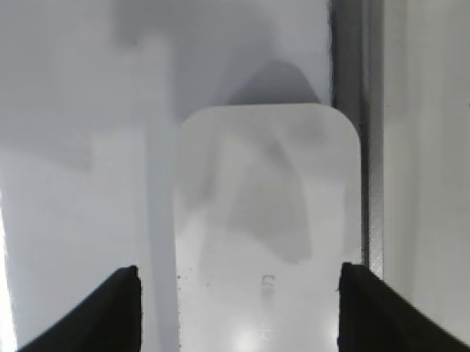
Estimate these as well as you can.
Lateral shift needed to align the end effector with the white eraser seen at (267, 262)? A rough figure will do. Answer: 1 cm to the right
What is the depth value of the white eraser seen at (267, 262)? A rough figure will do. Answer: 15 cm
